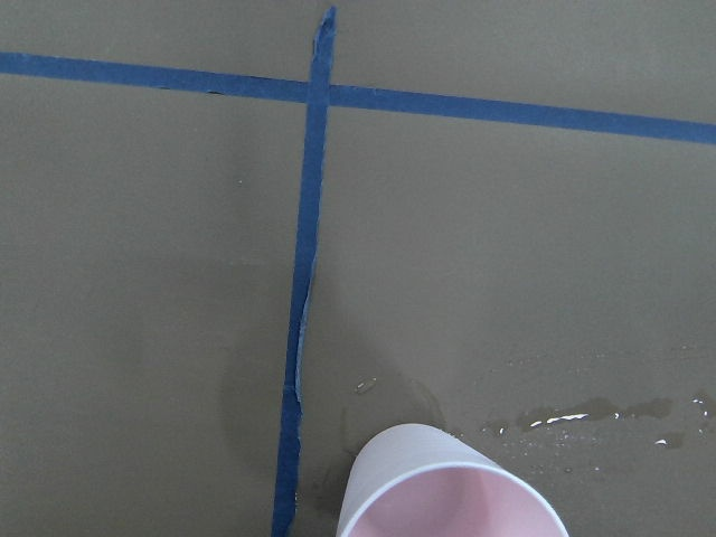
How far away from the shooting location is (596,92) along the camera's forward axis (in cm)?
25.2

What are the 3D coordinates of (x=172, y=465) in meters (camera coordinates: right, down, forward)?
(-0.084, 0.088, 0.235)

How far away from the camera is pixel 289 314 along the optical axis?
9.42 inches

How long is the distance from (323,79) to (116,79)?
0.310ft

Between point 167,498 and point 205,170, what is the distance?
0.150 metres

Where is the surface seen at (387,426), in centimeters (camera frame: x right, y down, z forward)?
(1.3, 7.2, 24.1)

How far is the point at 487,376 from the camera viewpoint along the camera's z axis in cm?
24.4

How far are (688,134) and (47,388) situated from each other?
0.325m

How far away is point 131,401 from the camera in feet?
0.769

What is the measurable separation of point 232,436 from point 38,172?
0.486 ft

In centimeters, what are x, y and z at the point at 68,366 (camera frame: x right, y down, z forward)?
(-13.0, 4.3, 23.3)

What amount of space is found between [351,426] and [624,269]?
15.0 cm

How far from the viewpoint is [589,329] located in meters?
0.248

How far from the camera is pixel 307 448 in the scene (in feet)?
0.782

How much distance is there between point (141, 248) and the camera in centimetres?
23.6

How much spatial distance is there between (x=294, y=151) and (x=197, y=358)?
105 mm

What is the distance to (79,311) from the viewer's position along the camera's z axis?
234 millimetres

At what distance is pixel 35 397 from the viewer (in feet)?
0.760
